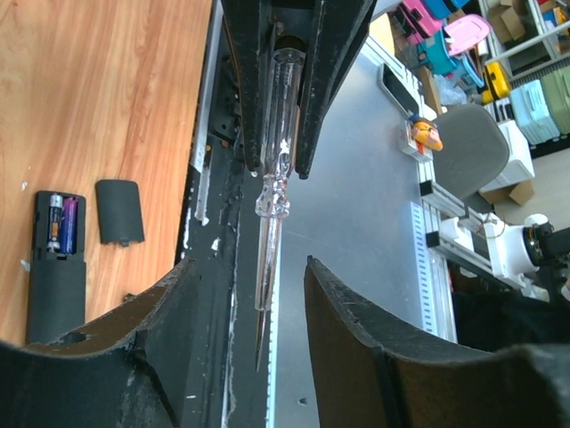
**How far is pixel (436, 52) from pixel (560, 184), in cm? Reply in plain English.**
In the real scene, pixel (436, 52) and pixel (560, 184) are separated by 172.4 cm, point to point.

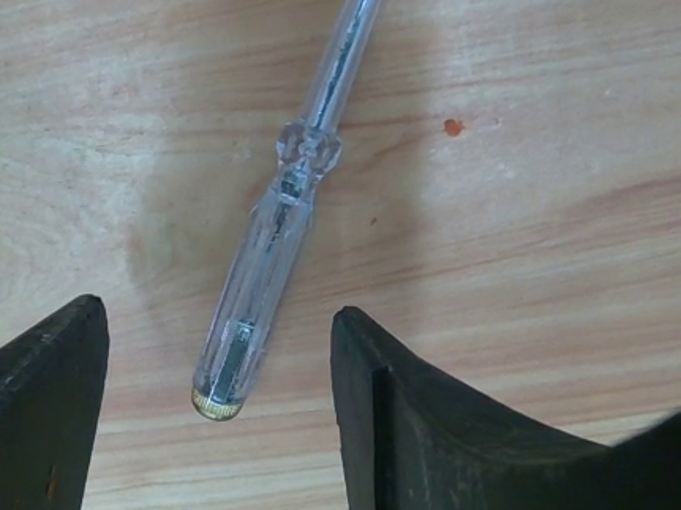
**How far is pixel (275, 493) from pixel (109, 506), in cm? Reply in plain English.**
In the real scene, pixel (275, 493) and pixel (109, 506) are separated by 4.9 cm, point to point.

